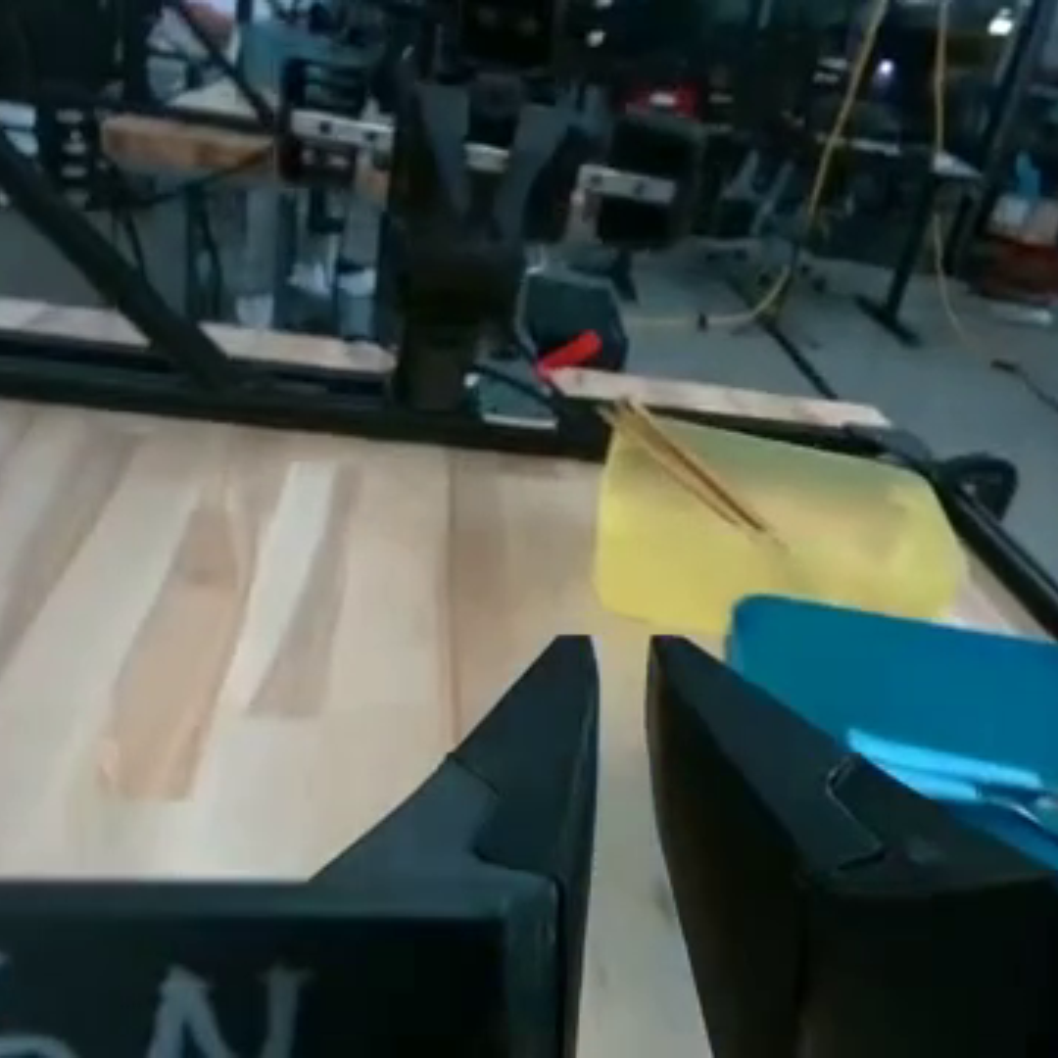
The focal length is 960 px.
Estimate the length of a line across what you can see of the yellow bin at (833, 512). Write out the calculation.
Actual size: about 18.1 cm
Edges: (599, 509), (960, 581)
Size in the image = sqrt((960 - 599)^2 + (581 - 509)^2) = 368 px
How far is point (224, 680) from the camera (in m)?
0.405
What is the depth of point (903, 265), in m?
4.589
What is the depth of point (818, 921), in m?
0.061
